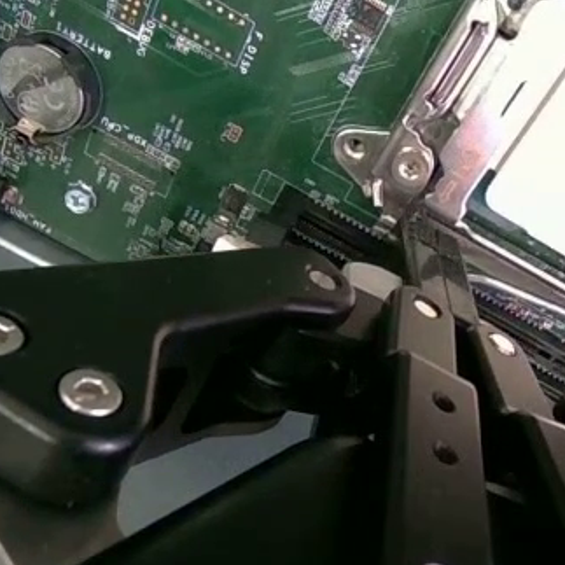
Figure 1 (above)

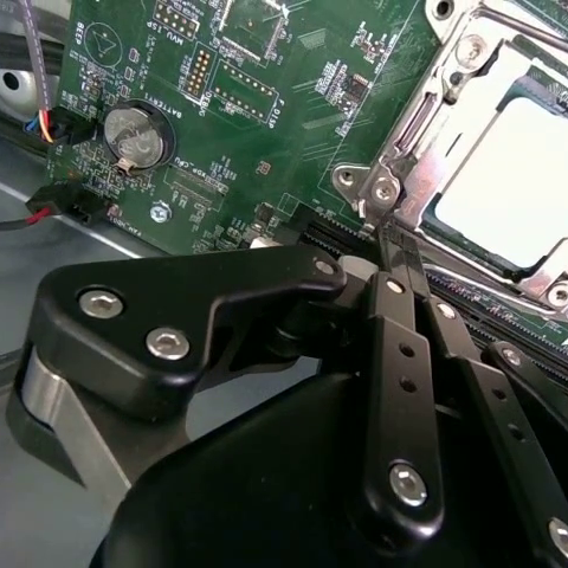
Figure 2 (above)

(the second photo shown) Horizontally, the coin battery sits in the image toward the left.
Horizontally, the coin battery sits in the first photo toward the left.
